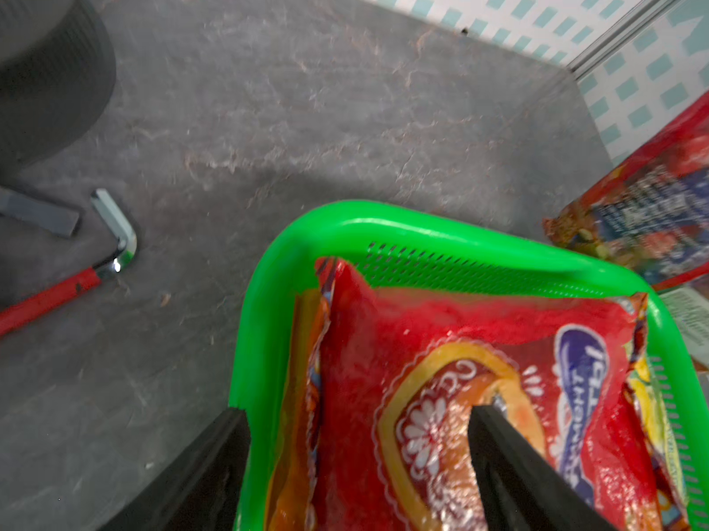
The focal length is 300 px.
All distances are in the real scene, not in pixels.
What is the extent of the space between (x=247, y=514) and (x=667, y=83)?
84.3 centimetres

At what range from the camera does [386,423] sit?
11.3cm

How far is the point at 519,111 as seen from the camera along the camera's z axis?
0.46m

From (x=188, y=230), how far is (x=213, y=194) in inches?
1.32

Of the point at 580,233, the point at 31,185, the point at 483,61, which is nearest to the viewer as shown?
the point at 31,185

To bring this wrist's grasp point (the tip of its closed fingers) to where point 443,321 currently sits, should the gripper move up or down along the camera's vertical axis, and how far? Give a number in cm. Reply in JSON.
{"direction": "up", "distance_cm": 2.6}

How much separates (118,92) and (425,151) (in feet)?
0.95

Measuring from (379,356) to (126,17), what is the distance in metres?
0.33

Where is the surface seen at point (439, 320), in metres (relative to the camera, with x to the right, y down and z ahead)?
(0.036, 0.022, 0.128)

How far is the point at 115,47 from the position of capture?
0.759ft

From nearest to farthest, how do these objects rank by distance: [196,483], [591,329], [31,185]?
[196,483], [591,329], [31,185]

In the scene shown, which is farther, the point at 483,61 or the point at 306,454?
the point at 483,61

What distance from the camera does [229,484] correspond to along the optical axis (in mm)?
85

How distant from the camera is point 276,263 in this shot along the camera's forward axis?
139 mm

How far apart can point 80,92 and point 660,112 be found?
0.85m

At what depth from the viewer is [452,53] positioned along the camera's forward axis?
1.410 feet

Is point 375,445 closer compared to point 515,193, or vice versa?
point 375,445

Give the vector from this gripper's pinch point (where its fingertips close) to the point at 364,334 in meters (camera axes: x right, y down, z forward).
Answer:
(0.004, -0.022, 0.023)

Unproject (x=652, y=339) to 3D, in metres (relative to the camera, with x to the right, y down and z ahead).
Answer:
(0.275, 0.064, 0.276)

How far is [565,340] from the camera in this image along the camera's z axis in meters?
0.15

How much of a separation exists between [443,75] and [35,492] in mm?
519

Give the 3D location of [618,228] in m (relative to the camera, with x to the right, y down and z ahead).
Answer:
(0.265, -0.035, 0.297)

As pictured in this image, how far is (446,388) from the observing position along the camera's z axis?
4.54 inches

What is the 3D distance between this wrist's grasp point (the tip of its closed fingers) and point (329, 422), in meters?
0.03

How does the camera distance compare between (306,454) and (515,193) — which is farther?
(515,193)

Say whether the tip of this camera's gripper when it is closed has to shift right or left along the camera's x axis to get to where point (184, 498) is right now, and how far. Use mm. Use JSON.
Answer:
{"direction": "left", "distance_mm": 36}

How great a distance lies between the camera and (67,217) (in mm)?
182
